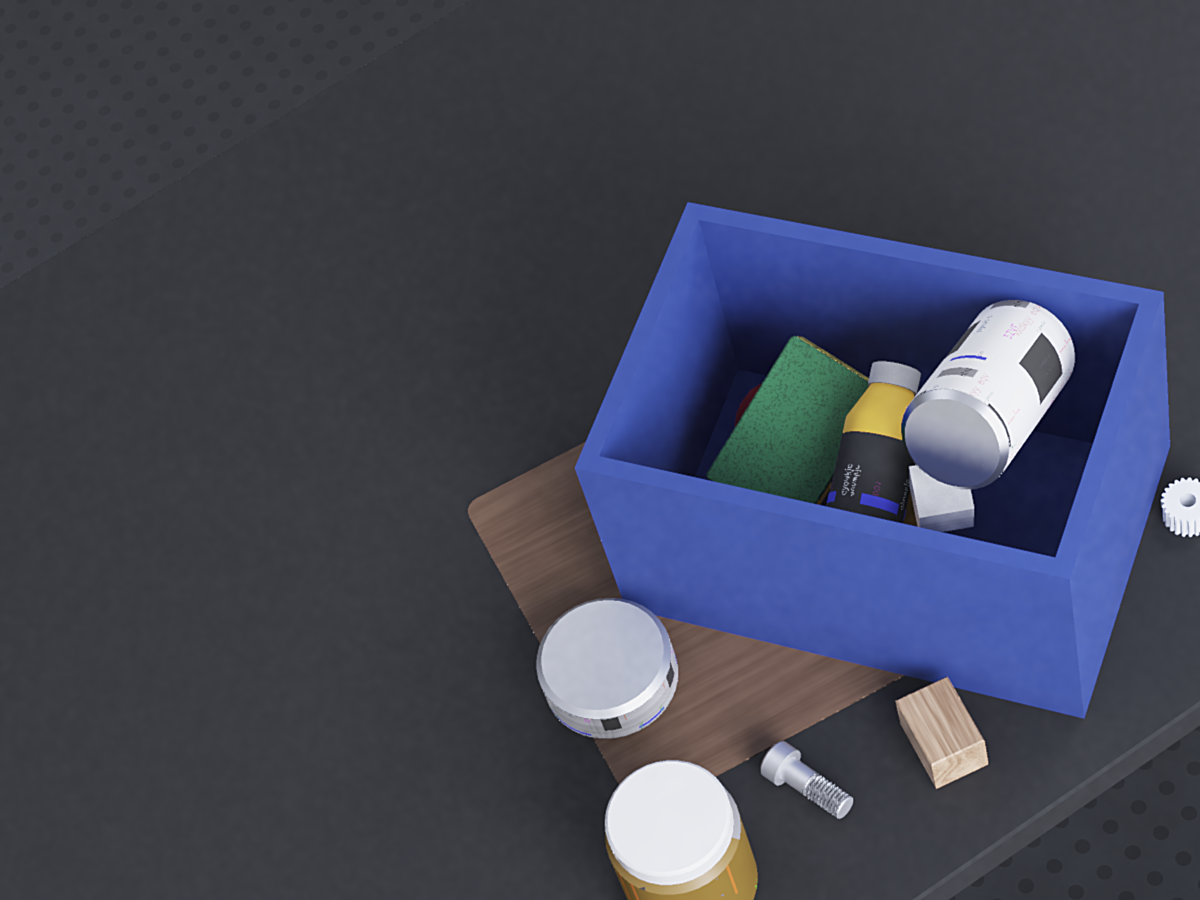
Q: Tell me the distance from the camera to the block at pixel (939,504). Use feet.
A: 5.6
Q: From the camera, how far is the can at pixel (988,394)? Use feet.
A: 5.5
Q: Tell me how far into the scene the surface at (615,799) sits, measured from the camera. Use feet.
A: 5.5
Q: How far is the bottle at pixel (876,447) to the can at pixel (988,394)? Use feet.
A: 0.3
Q: what depth is the bottle at pixel (876,447) at
Use feet.
A: 5.7
Q: Any idea how far the block at pixel (939,504) is from the surface at (802,452)? Use feet.
A: 0.4
